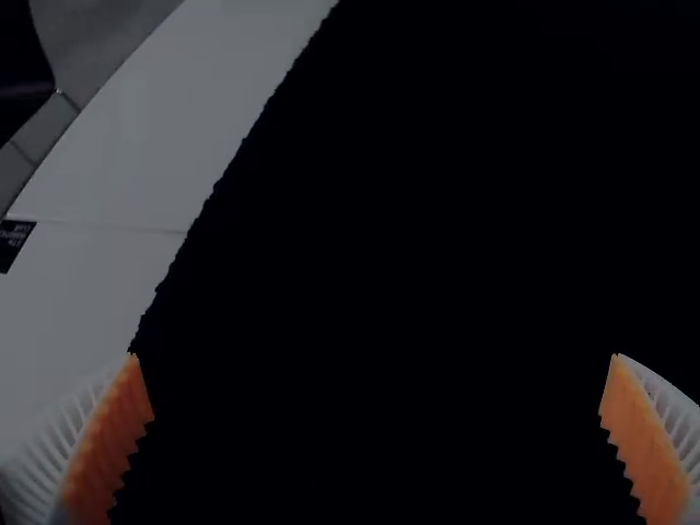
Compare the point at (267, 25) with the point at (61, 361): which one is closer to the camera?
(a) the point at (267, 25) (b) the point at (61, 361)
b
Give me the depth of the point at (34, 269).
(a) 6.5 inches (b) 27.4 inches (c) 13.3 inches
c
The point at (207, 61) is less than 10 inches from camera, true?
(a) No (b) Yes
a
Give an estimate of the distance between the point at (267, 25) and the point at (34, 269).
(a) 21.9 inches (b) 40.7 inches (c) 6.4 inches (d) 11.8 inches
d
